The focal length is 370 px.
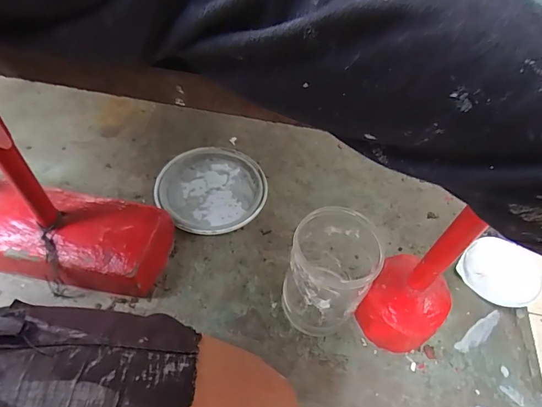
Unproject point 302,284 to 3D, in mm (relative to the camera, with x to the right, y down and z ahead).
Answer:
(35, 90, 415)

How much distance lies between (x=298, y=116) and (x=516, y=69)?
0.275 ft

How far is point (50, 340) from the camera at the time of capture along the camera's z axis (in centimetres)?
29.4

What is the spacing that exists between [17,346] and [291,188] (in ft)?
1.464

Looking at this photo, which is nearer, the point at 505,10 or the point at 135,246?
the point at 505,10

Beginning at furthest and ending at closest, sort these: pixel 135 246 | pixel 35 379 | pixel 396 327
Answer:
pixel 135 246 > pixel 396 327 > pixel 35 379

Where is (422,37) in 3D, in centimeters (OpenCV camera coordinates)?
(5.2, -5.7, 12.9)

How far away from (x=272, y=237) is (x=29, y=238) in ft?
1.071

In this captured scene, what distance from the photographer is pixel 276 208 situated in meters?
0.619

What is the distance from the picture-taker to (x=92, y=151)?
2.160 feet

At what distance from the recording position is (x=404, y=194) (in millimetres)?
657

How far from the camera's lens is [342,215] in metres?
0.440

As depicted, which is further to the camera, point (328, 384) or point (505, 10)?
point (328, 384)

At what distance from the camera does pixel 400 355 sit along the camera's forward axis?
0.481 meters

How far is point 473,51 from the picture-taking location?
0.127 m

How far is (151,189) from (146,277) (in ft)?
0.582

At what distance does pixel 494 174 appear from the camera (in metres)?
0.144

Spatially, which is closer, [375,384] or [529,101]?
[529,101]

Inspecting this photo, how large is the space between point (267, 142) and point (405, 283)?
379 millimetres

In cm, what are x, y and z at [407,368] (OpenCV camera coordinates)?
(17.3, 20.8, 47.4)

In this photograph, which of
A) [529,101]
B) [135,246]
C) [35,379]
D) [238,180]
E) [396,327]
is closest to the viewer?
[529,101]

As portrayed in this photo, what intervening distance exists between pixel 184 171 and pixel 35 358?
40.0 centimetres

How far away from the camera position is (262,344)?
47.6 cm
